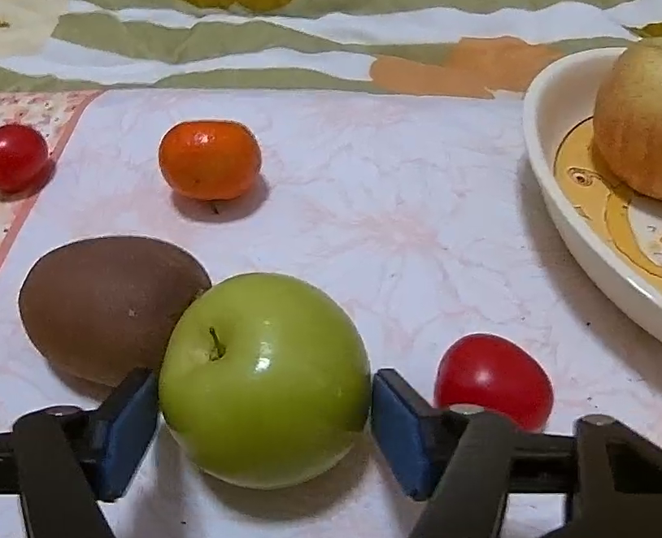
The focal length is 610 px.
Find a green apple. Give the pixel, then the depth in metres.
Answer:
(265,375), 0.119 metres

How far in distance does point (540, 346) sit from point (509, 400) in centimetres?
4.3

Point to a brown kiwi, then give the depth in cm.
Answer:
[111,309], 16.1 cm

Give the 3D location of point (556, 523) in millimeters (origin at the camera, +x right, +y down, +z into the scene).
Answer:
(60, 66, 141)

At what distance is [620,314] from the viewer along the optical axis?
203 mm

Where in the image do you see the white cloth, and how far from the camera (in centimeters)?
(413, 241), 22.5 centimeters

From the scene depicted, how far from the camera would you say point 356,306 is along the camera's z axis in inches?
8.08

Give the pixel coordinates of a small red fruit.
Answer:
(490,379)

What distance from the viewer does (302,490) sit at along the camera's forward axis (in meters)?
0.161

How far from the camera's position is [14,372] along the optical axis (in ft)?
0.596

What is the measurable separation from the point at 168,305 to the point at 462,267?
107 mm

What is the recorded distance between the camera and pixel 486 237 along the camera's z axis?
0.746 ft

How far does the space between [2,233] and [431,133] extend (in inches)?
7.64

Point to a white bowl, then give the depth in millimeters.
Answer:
(574,224), 185 millimeters

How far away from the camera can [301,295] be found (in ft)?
0.435

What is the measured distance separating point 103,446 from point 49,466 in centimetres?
1.8

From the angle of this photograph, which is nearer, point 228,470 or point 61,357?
point 228,470

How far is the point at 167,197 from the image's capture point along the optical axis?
240 millimetres

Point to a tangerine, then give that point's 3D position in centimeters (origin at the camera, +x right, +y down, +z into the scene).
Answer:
[208, 157], at (-4.5, -4.1, 21.9)

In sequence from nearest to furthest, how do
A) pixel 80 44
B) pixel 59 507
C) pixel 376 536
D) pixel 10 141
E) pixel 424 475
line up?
pixel 59 507 < pixel 424 475 < pixel 376 536 < pixel 10 141 < pixel 80 44

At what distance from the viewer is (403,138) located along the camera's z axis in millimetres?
267

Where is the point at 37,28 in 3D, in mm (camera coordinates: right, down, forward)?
(-384, -322, 694)

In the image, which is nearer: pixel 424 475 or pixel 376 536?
pixel 424 475
